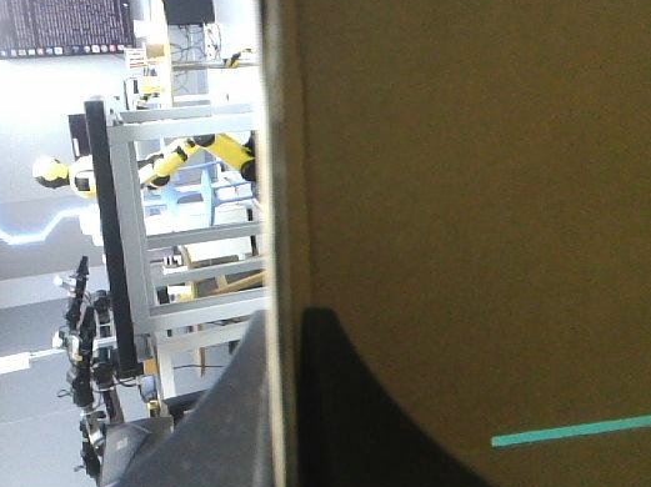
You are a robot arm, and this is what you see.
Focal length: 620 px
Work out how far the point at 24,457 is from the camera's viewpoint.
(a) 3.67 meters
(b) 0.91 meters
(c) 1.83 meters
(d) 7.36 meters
(a)

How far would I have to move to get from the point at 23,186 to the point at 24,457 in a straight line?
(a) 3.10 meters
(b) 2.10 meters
(b)

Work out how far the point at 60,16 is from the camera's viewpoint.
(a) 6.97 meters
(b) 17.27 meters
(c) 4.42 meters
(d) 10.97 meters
(c)

